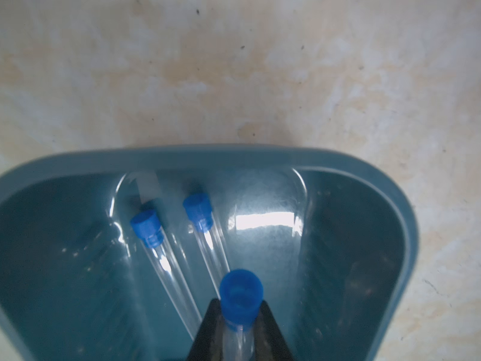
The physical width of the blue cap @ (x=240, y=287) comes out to 1.6 centimetres.
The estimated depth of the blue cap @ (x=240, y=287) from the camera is 7.6 centimetres.
